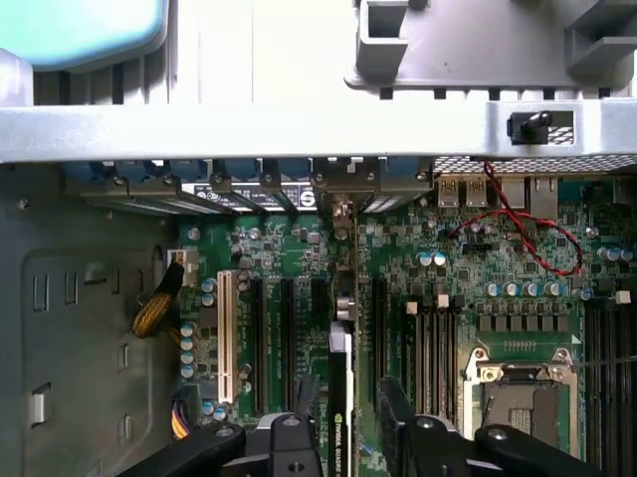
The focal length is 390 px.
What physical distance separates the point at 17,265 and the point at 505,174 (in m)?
0.242

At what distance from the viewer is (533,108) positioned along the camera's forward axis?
11.7 cm

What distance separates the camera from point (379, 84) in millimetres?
285

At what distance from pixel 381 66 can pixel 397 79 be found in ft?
0.063

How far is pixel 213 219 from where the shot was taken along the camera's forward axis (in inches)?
10.64

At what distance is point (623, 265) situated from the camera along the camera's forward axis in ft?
0.865

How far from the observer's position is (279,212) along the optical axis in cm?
26.7

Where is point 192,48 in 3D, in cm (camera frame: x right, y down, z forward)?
(-9.2, -14.4, 28.6)

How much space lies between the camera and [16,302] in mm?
138

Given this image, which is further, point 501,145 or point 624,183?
point 624,183

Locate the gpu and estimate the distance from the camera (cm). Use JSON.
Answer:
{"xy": [340, 363], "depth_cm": 19.2}

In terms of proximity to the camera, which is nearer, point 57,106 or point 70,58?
point 57,106

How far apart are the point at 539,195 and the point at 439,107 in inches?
6.16

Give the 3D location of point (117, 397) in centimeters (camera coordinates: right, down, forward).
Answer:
(-10.5, 8.1, 20.4)

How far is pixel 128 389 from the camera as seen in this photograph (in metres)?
0.215

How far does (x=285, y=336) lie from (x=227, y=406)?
0.064 metres

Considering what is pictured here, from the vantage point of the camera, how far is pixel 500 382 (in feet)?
0.859

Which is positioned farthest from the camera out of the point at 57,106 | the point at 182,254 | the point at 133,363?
the point at 182,254
